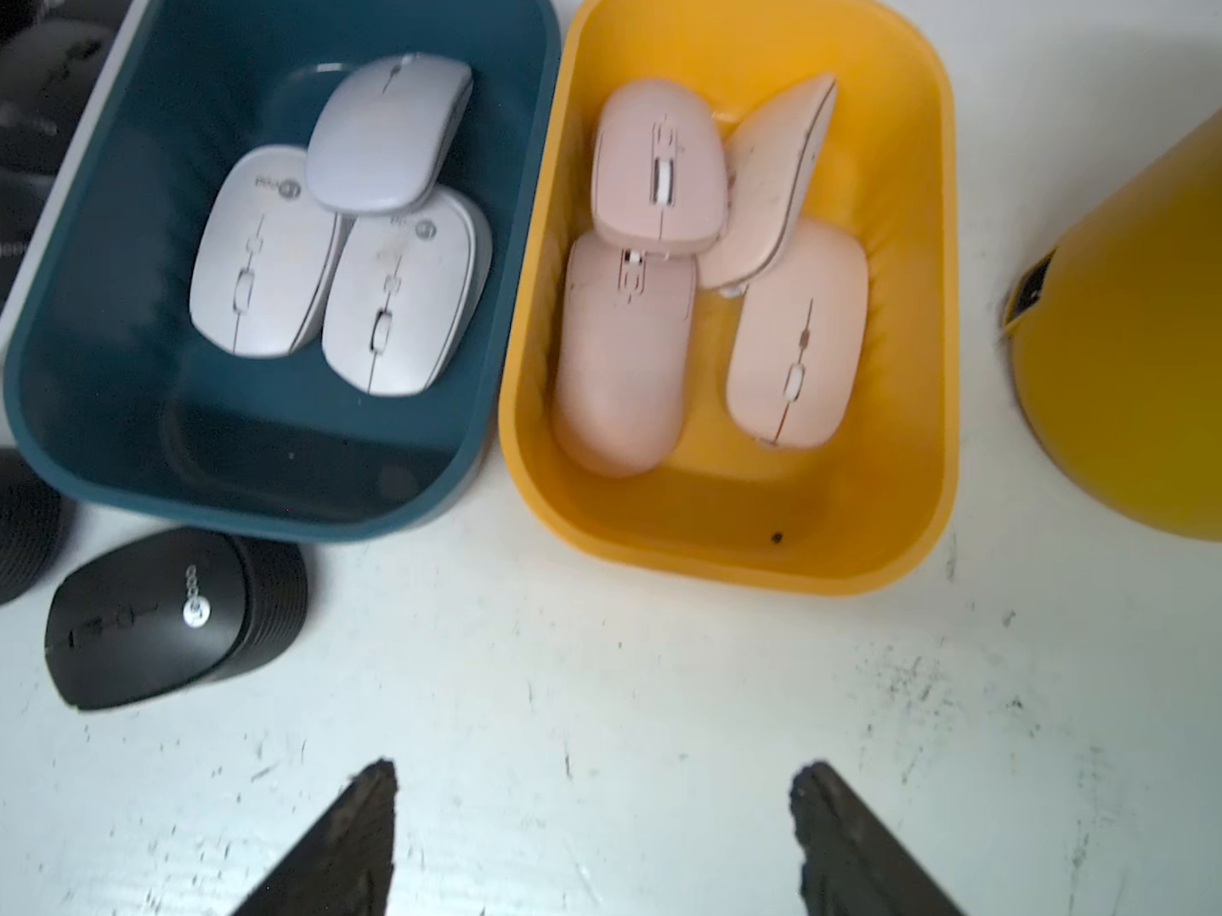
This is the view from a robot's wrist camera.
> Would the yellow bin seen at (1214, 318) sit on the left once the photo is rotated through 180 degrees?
yes
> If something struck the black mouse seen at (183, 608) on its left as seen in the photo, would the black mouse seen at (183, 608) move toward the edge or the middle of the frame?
the middle
